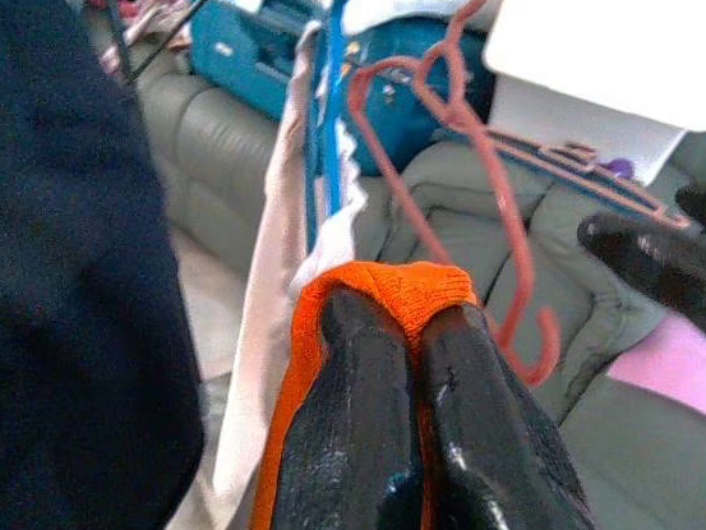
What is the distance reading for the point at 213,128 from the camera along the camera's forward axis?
1047mm

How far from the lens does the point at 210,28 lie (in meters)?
1.03

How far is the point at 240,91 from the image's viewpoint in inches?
40.99

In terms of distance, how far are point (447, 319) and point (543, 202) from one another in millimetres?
735

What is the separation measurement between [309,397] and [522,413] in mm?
28

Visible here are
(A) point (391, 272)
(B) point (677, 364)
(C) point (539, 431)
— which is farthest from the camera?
(B) point (677, 364)

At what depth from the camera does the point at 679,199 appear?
23.8cm

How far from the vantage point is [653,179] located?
89.4 cm

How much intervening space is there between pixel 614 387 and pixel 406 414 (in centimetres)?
73.1

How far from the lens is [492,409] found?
6.3cm

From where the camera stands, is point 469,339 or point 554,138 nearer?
point 469,339

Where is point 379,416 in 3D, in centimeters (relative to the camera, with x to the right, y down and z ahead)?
(0.3, 1.8, 6.2)

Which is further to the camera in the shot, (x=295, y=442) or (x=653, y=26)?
(x=653, y=26)

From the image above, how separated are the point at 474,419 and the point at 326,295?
39 millimetres

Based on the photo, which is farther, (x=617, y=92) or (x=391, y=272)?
(x=617, y=92)

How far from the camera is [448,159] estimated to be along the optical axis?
81.9 centimetres

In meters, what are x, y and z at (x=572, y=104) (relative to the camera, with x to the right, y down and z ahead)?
(0.373, -0.273, 0.873)

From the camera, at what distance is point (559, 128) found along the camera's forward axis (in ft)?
2.96

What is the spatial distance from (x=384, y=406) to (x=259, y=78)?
3.340 ft

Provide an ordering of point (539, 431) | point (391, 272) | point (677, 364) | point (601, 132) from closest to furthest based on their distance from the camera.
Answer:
point (539, 431) < point (391, 272) < point (677, 364) < point (601, 132)

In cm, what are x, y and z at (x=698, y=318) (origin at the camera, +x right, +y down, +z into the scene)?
(14.0, 2.2, 20.5)

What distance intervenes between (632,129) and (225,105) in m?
0.76

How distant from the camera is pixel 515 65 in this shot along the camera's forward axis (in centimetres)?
85.4
